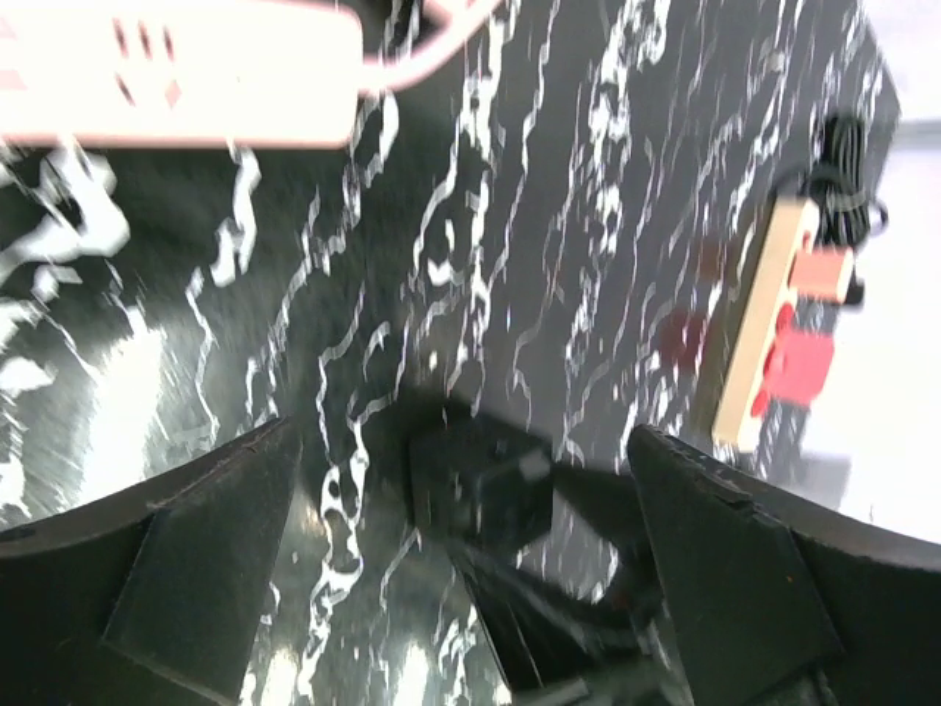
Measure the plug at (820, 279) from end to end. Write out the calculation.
Real size ≈ 4.9 cm
Endpoints: (816, 299), (827, 247)
Apparent size = √((827 - 816)² + (299 - 247)²) = 53 px
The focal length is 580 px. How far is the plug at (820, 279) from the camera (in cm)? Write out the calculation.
Depth = focal length · real size / apparent size = 580 · 4.9 / 53 = 53.6 cm
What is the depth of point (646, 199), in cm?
41.6
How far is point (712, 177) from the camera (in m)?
0.471
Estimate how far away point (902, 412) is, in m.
0.752
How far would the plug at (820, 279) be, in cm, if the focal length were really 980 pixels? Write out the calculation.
Depth = focal length · real size / apparent size = 980 · 4.9 / 53 = 90.6 cm
